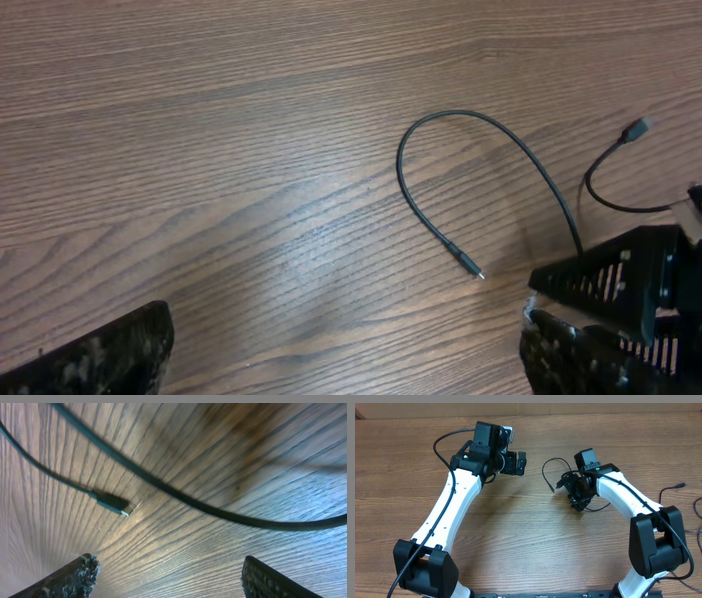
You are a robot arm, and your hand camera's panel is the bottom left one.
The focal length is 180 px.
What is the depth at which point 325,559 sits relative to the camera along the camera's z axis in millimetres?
115

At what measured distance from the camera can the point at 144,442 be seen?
0.113 meters

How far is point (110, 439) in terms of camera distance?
0.121 m

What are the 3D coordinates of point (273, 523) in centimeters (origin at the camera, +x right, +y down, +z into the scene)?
(6.6, 1.6, 11.4)

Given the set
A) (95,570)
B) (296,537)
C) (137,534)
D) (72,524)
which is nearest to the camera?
(95,570)

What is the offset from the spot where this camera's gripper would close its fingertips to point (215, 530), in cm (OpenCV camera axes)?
(3.3, -1.2, 3.8)

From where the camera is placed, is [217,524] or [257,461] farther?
[217,524]

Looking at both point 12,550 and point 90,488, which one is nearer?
point 90,488

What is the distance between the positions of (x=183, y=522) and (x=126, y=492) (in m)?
0.052

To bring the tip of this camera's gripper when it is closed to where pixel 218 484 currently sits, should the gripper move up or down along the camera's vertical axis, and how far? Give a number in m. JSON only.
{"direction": "up", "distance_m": 0.044}

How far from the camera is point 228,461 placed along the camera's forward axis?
0.332 ft

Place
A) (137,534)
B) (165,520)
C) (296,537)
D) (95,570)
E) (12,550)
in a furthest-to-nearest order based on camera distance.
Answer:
(12,550), (137,534), (165,520), (296,537), (95,570)

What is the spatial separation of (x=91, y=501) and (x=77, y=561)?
0.313 feet

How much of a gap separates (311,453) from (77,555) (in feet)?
0.886

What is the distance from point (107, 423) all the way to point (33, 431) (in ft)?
0.248

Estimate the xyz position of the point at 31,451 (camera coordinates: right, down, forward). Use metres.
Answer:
(-0.124, -0.043, 0.154)

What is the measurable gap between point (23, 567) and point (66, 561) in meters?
0.176

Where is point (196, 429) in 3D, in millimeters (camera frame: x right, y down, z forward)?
(14, -39, 98)

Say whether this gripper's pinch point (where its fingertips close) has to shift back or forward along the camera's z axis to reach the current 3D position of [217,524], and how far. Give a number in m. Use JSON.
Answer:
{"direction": "forward", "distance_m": 0.034}

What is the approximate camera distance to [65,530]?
21.0 centimetres

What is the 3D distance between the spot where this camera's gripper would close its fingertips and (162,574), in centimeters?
10.9

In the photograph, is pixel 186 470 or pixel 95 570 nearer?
pixel 95 570

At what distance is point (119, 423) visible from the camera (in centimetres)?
11.2

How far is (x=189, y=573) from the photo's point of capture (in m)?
0.174

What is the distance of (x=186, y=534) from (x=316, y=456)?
0.097m

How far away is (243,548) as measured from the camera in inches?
5.25

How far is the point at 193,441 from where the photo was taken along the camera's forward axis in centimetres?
10.2
